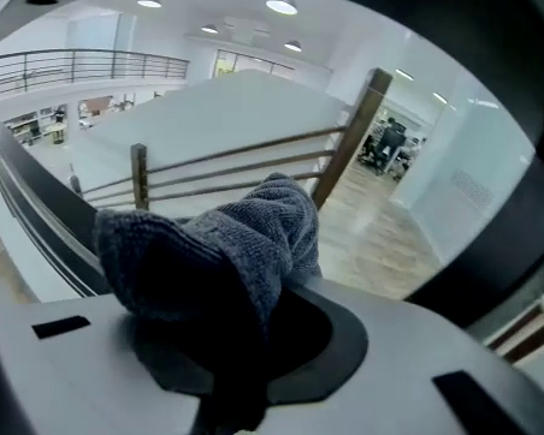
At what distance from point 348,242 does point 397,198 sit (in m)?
1.61

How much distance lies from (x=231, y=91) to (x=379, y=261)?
73.14 inches

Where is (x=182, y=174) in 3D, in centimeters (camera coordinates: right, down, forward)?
(-95.0, -43.2, 175.2)

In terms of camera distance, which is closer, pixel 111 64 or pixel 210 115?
pixel 210 115

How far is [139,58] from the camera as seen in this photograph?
338.9cm

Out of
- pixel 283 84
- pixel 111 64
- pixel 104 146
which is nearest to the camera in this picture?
pixel 283 84

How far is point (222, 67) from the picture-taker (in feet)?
18.20

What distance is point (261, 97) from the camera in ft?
3.97

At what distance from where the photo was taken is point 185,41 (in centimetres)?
435.4

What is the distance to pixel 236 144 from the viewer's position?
57.69 inches

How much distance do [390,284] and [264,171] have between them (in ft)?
4.51

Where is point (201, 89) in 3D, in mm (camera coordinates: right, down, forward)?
(-600, -1081, 1242)

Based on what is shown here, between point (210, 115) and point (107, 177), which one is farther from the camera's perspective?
point (107, 177)

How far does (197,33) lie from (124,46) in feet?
8.94

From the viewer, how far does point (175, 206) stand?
2017mm

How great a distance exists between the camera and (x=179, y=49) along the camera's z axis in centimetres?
444.0

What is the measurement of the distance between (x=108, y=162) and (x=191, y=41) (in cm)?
657.5

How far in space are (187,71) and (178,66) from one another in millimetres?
503

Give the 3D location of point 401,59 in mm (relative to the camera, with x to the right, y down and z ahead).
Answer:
(1606, -1786, 1417)

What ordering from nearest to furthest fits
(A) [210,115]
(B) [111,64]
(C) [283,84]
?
(C) [283,84] < (A) [210,115] < (B) [111,64]

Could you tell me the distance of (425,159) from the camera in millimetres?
2020

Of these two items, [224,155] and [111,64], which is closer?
[224,155]

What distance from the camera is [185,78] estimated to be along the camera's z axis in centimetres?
555.4
